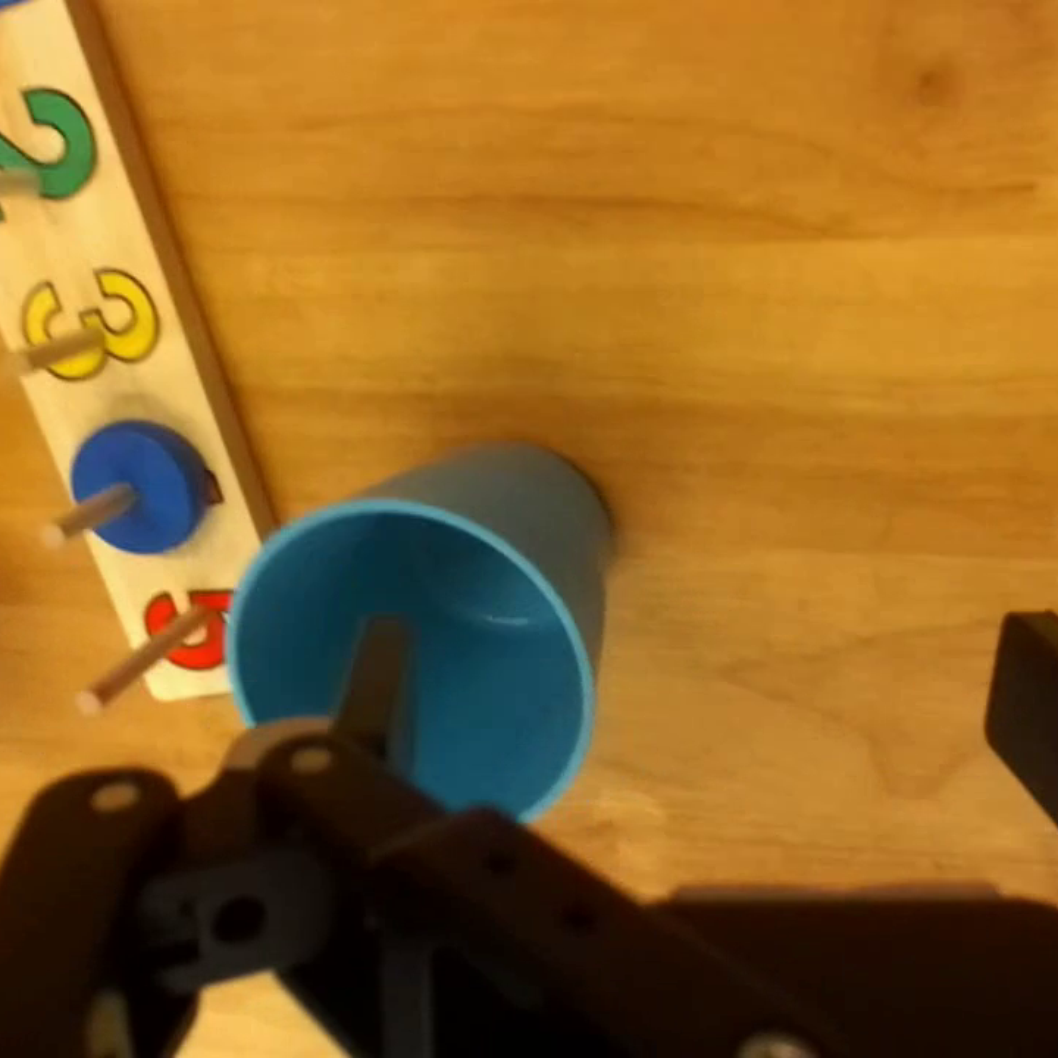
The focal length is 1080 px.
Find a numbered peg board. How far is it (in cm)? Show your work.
Position in the image: (46, 253)
Endpoints: (13, 358), (193, 294)
Size in the image = √((193 − 13)² + (358 − 294)²) = 191 px
Physical size ≈ 4.8 cm
Depth = focal length × physical size ÷ size in the image = 1080 × 4.8 ÷ 191 = 27.1 cm
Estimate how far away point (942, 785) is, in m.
0.288
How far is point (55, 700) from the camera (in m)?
0.352
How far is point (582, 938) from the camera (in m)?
0.081
